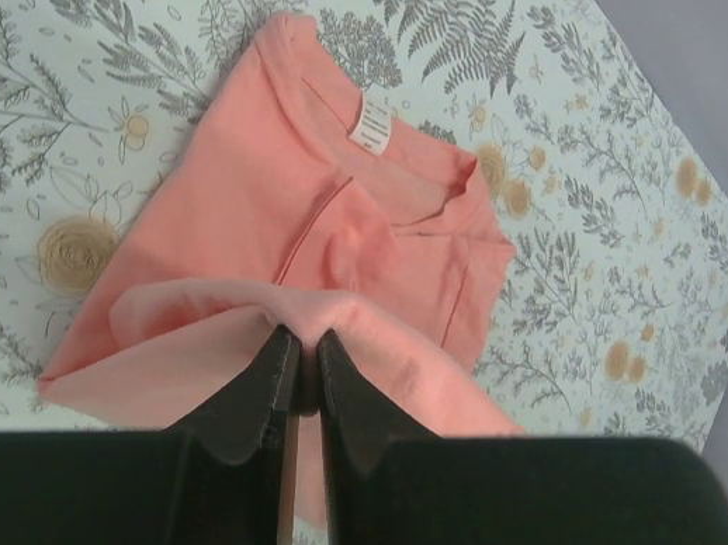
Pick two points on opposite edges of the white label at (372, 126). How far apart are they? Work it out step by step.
Real size ≈ 3.0 cm
Edge pixels: (365, 148), (380, 104)
Size in pixels = √((380 - 365)² + (148 - 104)²) = 46 px
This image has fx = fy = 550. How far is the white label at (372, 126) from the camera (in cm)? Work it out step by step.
Distance from the camera = focal length · real size / size in pixels = 550 · 3.0 / 46 = 35.9 cm
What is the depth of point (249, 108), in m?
0.299
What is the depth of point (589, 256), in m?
0.487
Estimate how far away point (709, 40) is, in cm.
45.2
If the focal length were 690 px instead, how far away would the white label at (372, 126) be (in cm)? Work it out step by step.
Distance from the camera = focal length · real size / size in pixels = 690 · 3.0 / 46 = 45.0 cm
